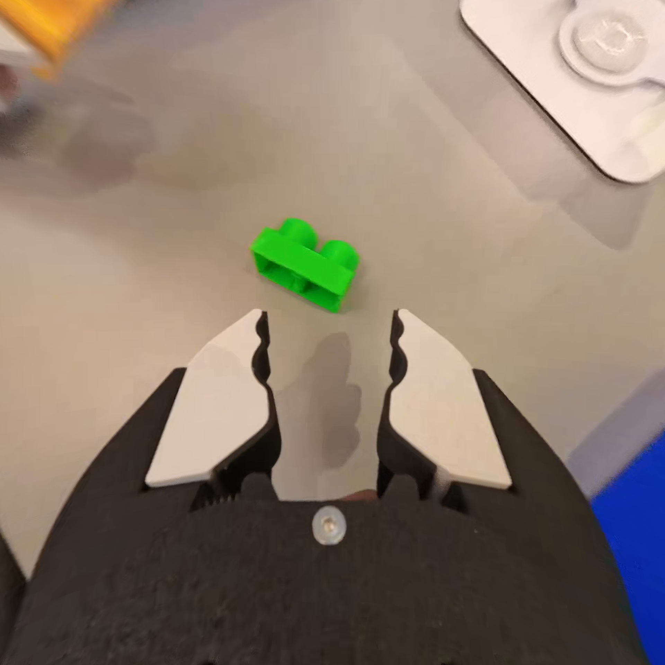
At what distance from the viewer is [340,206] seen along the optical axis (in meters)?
0.21

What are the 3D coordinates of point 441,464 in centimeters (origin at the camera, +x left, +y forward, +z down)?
(-2.5, 6.3, 3.0)

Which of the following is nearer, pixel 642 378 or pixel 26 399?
pixel 26 399

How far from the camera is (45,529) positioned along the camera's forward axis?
0.549 ft

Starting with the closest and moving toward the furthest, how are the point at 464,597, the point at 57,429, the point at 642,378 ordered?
1. the point at 464,597
2. the point at 57,429
3. the point at 642,378

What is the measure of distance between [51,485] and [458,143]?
0.37 m

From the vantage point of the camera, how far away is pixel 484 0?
0.25m

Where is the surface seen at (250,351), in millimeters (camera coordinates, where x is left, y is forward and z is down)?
(28, 97, 6)

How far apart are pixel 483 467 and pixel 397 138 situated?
24.9 centimetres

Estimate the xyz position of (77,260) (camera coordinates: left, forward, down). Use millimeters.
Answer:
(180, 196, -51)

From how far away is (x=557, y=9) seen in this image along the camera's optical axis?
0.821 ft

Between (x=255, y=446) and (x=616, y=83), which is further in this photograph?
(x=616, y=83)

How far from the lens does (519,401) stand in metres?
0.19

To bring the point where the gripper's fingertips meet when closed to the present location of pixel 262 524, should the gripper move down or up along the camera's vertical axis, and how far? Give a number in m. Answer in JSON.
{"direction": "down", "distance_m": 0.044}

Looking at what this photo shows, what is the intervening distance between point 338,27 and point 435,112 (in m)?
0.12

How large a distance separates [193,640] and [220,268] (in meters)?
0.20

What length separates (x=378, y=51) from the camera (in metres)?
0.24

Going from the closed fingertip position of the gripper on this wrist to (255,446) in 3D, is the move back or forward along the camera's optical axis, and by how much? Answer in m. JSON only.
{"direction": "back", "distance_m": 0.076}

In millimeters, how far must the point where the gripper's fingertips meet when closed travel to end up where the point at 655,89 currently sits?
353

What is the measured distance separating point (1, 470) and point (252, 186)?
9.67 inches

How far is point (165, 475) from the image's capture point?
60 mm

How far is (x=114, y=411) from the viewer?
0.591 ft

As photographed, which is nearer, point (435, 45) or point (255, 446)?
point (255, 446)

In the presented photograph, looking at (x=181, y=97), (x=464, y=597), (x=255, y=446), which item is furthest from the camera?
(x=181, y=97)

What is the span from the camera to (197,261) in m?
0.20

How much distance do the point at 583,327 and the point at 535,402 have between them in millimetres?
68

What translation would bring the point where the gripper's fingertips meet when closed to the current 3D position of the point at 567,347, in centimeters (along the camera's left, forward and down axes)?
(-17.0, 5.8, 2.1)
